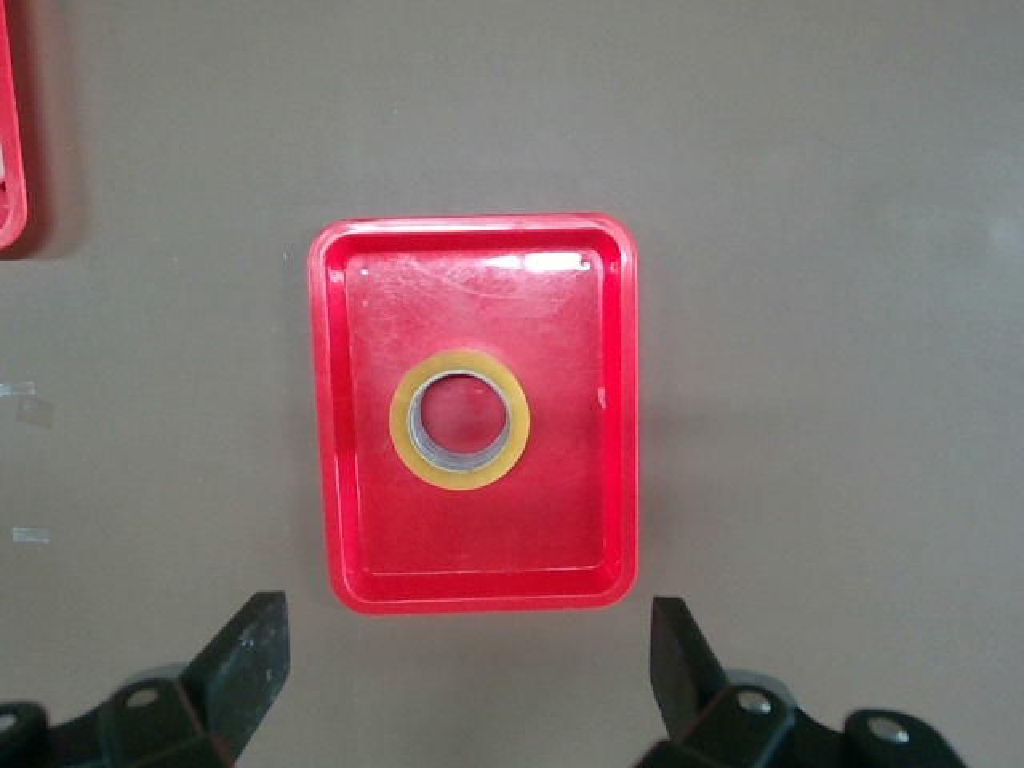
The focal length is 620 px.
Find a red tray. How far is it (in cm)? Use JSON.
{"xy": [471, 336], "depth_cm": 53.6}
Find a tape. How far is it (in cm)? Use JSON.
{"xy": [450, 471], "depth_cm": 49.9}
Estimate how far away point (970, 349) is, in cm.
54.4
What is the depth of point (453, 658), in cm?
57.2
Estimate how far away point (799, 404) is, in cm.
54.8
